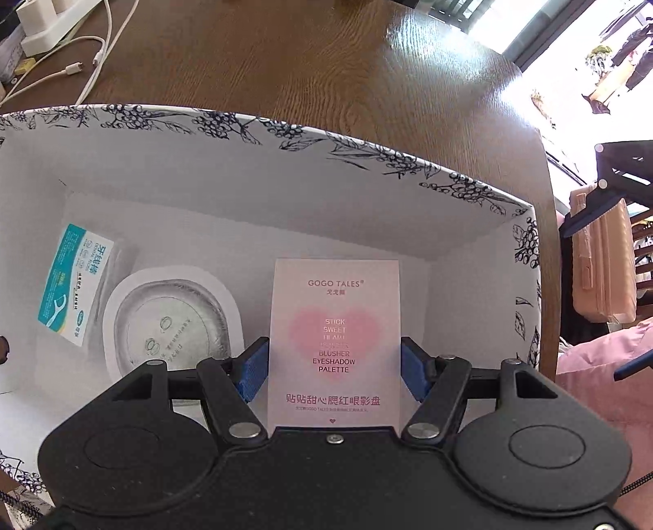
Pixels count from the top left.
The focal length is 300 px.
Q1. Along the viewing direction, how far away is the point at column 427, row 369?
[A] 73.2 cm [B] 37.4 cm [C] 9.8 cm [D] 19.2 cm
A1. [C] 9.8 cm

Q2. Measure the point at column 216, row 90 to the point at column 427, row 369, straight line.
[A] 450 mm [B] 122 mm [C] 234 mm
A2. [C] 234 mm

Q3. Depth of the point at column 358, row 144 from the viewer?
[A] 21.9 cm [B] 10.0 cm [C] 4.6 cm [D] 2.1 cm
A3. [B] 10.0 cm

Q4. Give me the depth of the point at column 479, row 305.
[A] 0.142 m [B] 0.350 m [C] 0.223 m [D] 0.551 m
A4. [A] 0.142 m

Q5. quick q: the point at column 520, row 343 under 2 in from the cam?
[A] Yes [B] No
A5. [B] No

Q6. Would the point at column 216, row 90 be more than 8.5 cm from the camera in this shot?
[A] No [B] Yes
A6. [B] Yes

